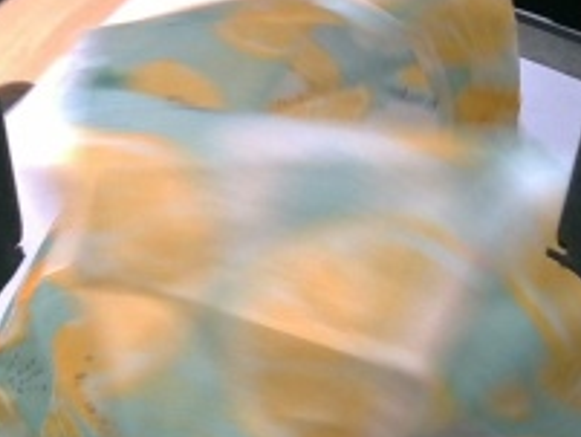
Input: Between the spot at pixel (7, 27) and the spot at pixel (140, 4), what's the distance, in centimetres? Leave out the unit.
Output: 11.0
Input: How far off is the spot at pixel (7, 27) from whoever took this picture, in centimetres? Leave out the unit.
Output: 49.1
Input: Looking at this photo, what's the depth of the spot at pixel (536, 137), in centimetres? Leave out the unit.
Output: 47.6
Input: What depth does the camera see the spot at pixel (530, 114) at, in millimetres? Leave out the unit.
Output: 489
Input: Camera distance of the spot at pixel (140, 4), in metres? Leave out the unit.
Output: 0.519
